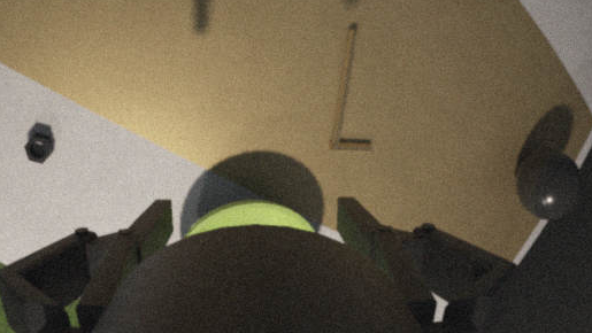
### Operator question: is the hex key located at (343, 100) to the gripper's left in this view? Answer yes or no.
No.

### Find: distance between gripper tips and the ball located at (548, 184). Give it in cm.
27.3

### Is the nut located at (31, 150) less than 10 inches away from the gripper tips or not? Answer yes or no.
Yes.

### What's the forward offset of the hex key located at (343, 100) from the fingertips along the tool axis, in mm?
102

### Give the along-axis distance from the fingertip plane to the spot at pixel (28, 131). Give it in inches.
2.6

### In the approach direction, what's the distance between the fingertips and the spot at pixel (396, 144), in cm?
12.4

